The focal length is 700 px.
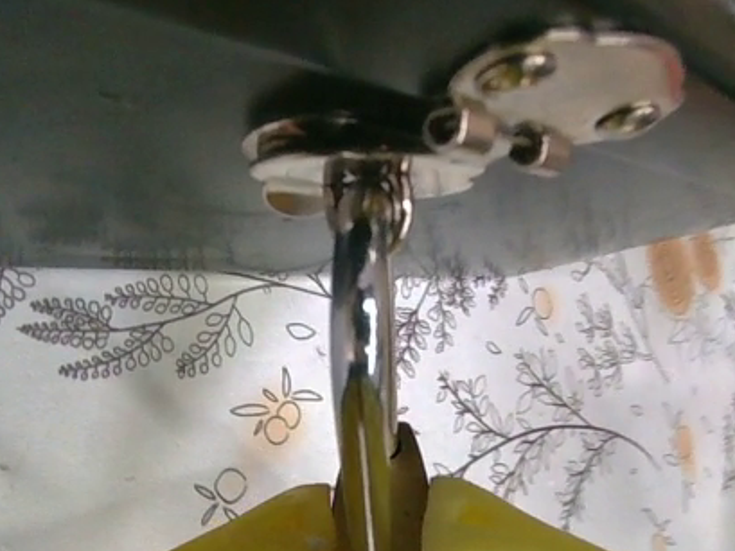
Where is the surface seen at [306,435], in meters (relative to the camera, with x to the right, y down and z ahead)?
(-0.011, 0.029, 0.128)

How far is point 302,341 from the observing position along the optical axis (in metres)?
0.13

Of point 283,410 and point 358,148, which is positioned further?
point 283,410

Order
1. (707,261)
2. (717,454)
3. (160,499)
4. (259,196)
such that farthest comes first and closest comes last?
(707,261) → (717,454) → (160,499) → (259,196)

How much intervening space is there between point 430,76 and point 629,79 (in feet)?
0.06

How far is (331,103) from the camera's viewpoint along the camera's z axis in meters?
0.06

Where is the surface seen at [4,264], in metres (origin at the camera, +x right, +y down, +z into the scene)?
(-0.050, -0.001, 0.095)

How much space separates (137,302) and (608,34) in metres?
0.08

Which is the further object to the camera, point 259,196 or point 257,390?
point 257,390

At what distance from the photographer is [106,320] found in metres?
0.10

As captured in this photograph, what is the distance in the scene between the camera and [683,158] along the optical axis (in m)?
0.09

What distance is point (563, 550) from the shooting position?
0.07 meters

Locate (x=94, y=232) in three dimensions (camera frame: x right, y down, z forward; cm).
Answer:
(-3.4, -0.5, 8.8)

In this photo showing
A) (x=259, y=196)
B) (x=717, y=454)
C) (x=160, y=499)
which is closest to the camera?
(x=259, y=196)

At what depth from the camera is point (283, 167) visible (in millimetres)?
66

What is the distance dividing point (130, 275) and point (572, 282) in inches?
5.49

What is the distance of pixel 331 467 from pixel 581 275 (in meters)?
0.12

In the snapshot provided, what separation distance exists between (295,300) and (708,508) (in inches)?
7.66

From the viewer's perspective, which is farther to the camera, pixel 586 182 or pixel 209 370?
pixel 209 370

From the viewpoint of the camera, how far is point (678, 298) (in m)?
0.26

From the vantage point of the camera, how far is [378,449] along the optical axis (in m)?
0.07

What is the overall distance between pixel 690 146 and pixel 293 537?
0.211 ft

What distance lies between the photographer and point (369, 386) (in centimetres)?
6.5
